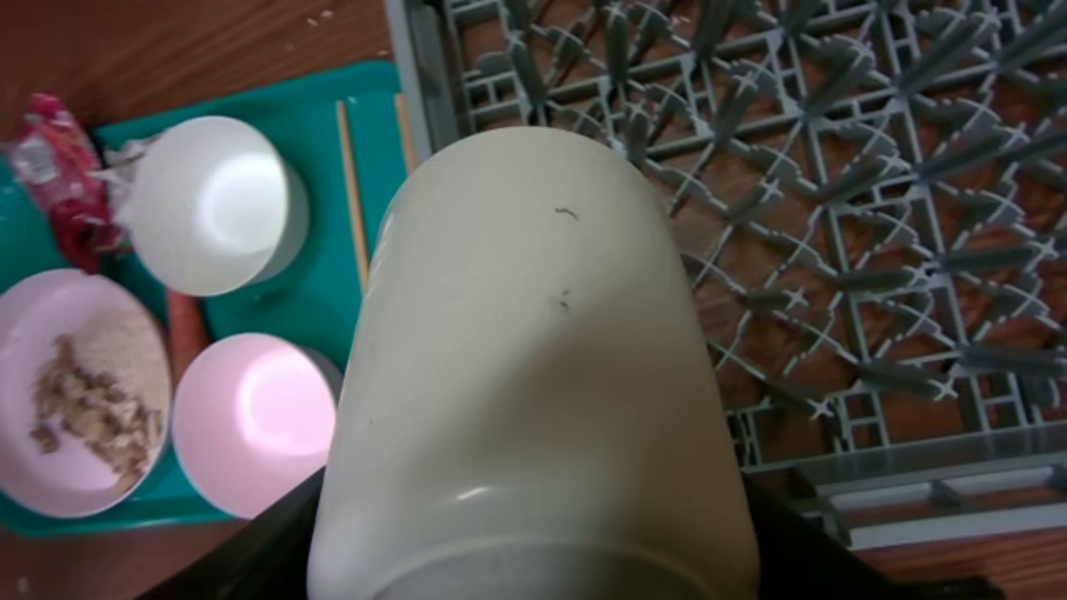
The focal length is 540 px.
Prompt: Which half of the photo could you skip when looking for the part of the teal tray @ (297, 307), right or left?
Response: right

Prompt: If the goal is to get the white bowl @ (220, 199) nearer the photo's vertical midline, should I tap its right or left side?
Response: left

